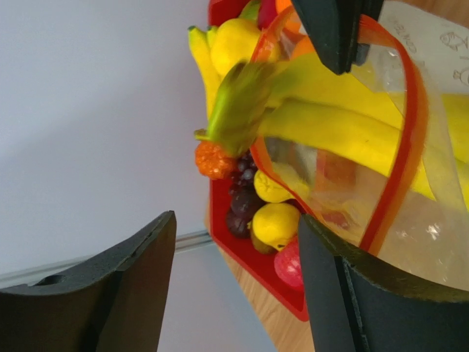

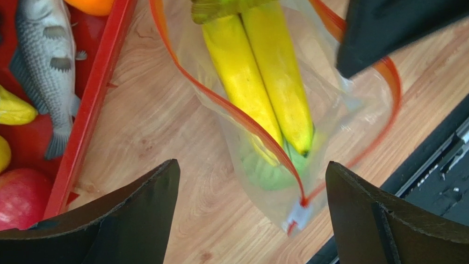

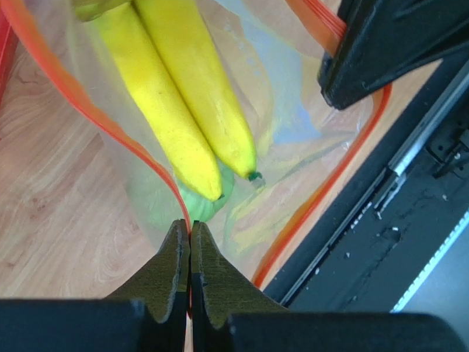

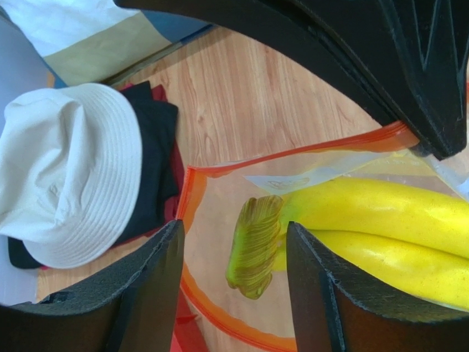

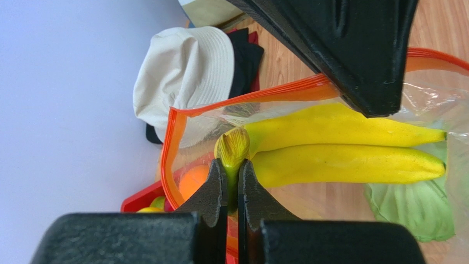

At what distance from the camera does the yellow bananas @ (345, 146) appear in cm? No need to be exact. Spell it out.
Nineteen centimetres.

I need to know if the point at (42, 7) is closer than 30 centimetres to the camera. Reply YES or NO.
NO.

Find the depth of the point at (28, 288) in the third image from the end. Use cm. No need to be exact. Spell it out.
Forty centimetres.

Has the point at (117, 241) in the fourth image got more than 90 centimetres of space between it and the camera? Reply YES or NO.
NO.

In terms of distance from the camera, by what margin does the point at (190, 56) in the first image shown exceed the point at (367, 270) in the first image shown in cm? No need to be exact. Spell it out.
Fifty centimetres.

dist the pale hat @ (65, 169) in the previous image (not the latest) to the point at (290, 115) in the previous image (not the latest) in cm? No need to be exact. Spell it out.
Thirty centimetres.

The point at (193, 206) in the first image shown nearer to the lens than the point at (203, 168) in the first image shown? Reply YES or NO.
NO.

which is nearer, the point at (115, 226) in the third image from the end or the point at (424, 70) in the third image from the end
The point at (115, 226) in the third image from the end.

